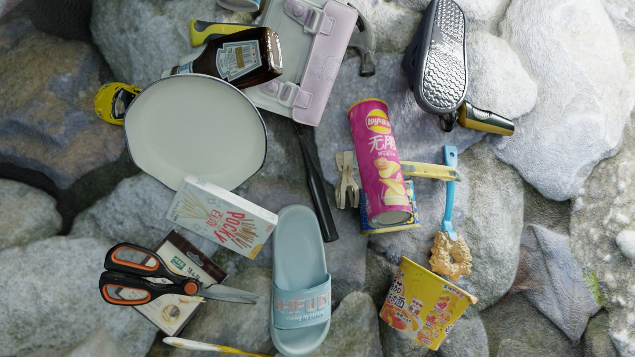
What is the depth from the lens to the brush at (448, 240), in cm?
83.6
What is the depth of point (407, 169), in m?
0.814
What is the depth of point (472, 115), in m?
0.833
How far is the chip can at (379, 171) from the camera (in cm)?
74.6
